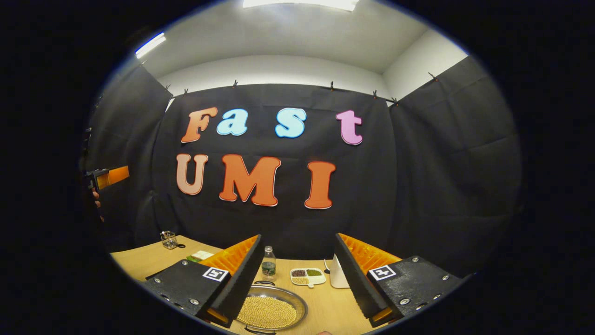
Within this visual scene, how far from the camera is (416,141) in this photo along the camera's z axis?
0.724 metres

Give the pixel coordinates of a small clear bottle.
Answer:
(268, 264)

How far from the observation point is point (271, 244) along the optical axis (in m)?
0.762

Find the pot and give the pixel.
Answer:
[272, 311]

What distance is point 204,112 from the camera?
36.32 inches

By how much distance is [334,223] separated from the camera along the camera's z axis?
0.808 metres

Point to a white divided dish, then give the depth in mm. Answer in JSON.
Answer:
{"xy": [307, 276], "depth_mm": 520}

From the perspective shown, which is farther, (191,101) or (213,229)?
(191,101)

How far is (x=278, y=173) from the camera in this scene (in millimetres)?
832

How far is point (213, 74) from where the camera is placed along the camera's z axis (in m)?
1.504

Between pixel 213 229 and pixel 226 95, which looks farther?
pixel 226 95

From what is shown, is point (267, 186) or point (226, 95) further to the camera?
point (226, 95)

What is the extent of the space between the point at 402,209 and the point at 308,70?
2.170m

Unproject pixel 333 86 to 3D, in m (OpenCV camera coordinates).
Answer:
(0.277, -0.767, 0.989)

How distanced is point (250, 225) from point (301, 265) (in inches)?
15.22

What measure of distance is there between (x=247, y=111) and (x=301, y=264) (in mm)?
1139

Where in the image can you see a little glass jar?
(169, 239)

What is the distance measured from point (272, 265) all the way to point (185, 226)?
0.759 metres

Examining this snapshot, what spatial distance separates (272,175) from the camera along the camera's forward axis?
32.41 inches

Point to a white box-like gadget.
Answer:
(338,277)

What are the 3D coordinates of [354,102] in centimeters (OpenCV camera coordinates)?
(43.1, -59.4, 96.5)

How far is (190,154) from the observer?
83.5cm
